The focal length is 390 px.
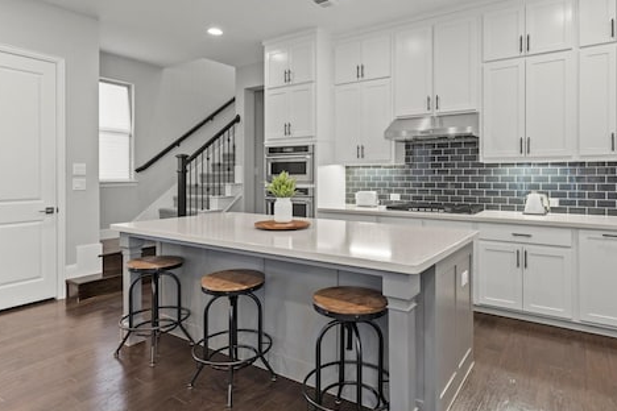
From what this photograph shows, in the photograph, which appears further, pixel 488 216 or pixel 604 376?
pixel 488 216

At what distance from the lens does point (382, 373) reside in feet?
7.14

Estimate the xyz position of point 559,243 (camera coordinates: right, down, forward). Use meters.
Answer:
(2.11, 0.31, 3.17)

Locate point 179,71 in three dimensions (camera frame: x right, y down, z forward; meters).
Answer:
(-2.32, -2.45, 7.19)

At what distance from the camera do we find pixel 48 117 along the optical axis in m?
4.26

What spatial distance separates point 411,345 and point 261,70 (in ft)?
16.8

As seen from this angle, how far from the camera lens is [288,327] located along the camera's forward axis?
104 inches

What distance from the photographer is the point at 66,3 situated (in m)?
4.11

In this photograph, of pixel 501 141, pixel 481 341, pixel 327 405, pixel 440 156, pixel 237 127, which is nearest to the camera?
pixel 327 405

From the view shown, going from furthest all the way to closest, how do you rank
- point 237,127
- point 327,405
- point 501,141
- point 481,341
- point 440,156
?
point 237,127 > point 440,156 > point 501,141 > point 481,341 > point 327,405

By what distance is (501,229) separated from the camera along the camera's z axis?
344 centimetres

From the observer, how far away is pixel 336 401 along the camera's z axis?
7.80 ft

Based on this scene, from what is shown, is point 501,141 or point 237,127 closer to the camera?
point 501,141

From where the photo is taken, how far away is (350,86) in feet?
15.2

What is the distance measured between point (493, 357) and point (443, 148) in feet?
7.55

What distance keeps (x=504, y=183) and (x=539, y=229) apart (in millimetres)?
816

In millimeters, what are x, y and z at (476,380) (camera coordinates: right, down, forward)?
(1087, 1117, 2543)

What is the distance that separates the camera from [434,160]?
4394mm

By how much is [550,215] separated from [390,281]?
2.53 metres

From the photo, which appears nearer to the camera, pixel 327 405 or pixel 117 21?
pixel 327 405

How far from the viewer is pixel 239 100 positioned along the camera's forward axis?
636 centimetres

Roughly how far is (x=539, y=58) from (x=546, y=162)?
98 centimetres

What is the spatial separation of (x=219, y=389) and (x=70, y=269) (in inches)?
113
